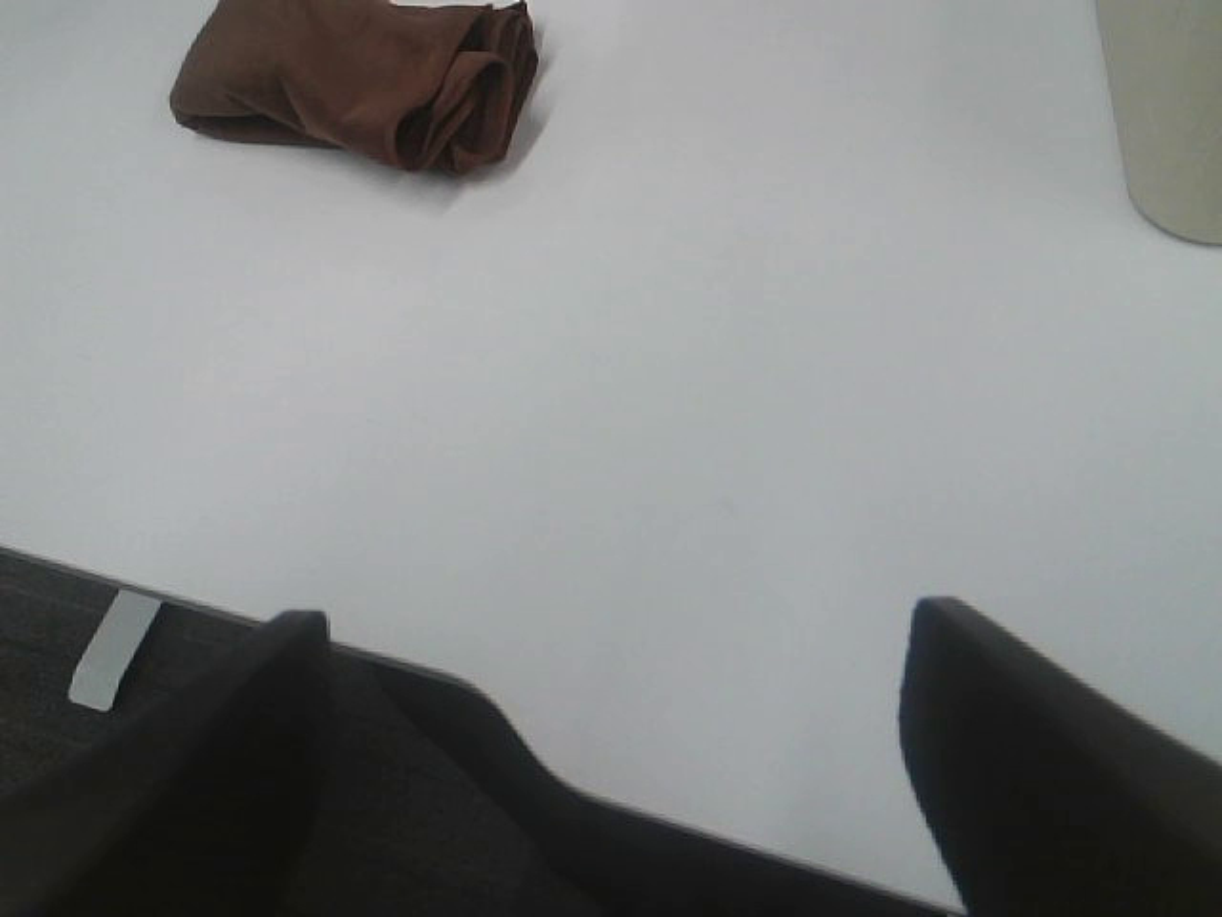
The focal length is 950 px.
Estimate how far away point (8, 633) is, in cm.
127.3
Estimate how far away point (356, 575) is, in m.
0.371
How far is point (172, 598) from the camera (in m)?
0.375
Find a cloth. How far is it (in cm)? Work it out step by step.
Position in the image: (417, 86)
Opposite edges: (176, 83), (528, 88)
Apparent size = sqrt((528 - 176)^2 + (88 - 83)^2) = 352 px
Physical size ≈ 17.7 cm
Depth = focal length * physical size / apparent size = 950 * 17.7 / 352 = 47.8 cm
